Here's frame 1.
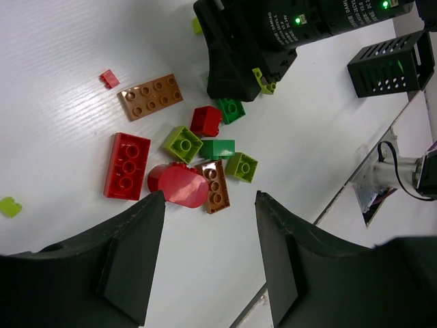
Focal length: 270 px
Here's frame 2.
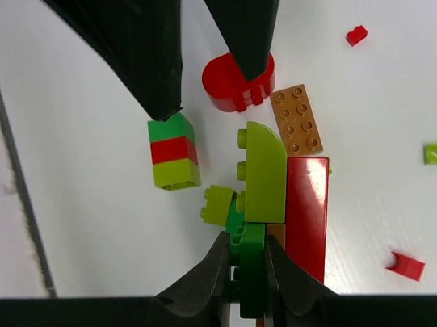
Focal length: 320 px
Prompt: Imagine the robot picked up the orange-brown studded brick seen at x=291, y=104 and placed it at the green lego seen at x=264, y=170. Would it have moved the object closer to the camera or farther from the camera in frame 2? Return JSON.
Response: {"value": "closer"}

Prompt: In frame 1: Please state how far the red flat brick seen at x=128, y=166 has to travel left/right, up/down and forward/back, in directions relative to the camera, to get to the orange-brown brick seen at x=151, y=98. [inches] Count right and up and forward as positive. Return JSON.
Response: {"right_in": 0.8, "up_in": 2.9, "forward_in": 0.7}

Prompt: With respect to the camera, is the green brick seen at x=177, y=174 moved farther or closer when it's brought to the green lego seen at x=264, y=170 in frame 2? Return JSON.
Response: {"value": "closer"}

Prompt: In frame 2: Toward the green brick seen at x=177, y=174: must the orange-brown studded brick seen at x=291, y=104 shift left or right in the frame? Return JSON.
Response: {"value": "left"}

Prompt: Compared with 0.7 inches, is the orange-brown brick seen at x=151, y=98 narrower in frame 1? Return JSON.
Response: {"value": false}

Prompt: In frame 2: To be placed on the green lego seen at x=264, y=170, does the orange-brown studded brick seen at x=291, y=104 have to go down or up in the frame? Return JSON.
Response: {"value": "down"}

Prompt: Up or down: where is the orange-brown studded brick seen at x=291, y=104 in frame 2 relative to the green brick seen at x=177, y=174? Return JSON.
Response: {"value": "up"}

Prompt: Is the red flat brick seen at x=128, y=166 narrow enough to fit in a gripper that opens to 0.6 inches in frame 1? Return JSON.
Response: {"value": false}

